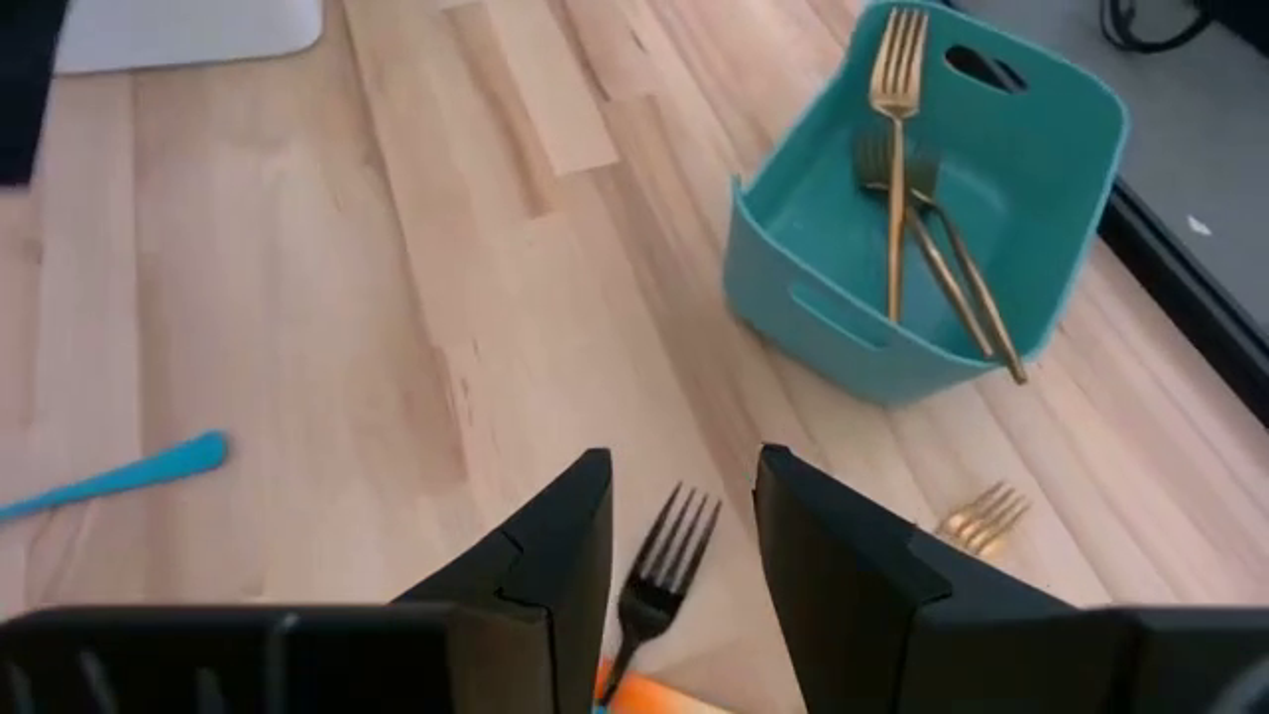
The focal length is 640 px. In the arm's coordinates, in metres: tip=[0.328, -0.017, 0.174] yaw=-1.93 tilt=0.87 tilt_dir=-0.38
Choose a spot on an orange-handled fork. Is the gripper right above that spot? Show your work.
Orange-handled fork: at (665, 566)
Where the gripper would land: (643, 621)
Offset right in the picture ≈ 0.010 m
Offset up in the picture ≈ 0.023 m
Picture right, in the arm's axes = (cos(yaw), sin(yaw)) = (cos(-1.93), sin(-1.93)) = (-0.352, -0.936)
Picture up, in the arm's axes = (-sin(yaw), cos(yaw)) = (0.936, -0.352)
Move = offset right × picture right + offset up × picture up = 0.010 × (-0.352, -0.936) + 0.023 × (0.936, -0.352) = (0.018, -0.017) m
New position = tip + move = (0.328, -0.017) + (0.018, -0.017) = (0.346, -0.034) m
Distance to move = √(0.018² + (-0.017)²) = 0.025 m
Lined up (within 0.02 m)? 0.025 ≥ 0.02, so no
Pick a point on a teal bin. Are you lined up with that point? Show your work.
Teal bin: at (794, 280)
Where the gripper would land: (643, 621)
Offset right in the picture ≈ 0.061 m
Offset up in the picture ≈ 0.127 m
Picture right, in the arm's axes = (cos(yaw), sin(yaw)) = (cos(-1.93), sin(-1.93)) = (-0.352, -0.936)
Picture up, in the arm's axes = (-sin(yaw), cos(yaw)) = (0.936, -0.352)
Move = offset right × picture right + offset up × picture up = 0.061 × (-0.352, -0.936) + 0.127 × (0.936, -0.352) = (0.097, -0.102) m
New position = tip + move = (0.328, -0.017) + (0.097, -0.102) = (0.425, -0.119) m
Distance to move = √(0.097² + (-0.102)²) = 0.141 m
Lined up (within 0.02 m)? 0.141 ≥ 0.02, so no
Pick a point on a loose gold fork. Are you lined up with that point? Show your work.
Loose gold fork: at (986, 518)
Where the gripper would land: (643, 621)
Offset right in the picture ≈ 0.161 m
Offset up in the picture ≈ 0.046 m
Picture right, in the arm's axes = (cos(yaw), sin(yaw)) = (cos(-1.93), sin(-1.93)) = (-0.352, -0.936)
Picture up, in the arm's axes = (-sin(yaw), cos(yaw)) = (0.936, -0.352)
Move = offset right × picture right + offset up × picture up = 0.161 × (-0.352, -0.936) + 0.046 × (0.936, -0.352) = (-0.014, -0.167) m
New position = tip + move = (0.328, -0.017) + (-0.014, -0.167) = (0.314, -0.184) m
Distance to move = √((-0.014)² + (-0.167)²) = 0.168 m
Lined up (within 0.02 m)? 0.168 ≥ 0.02, so no
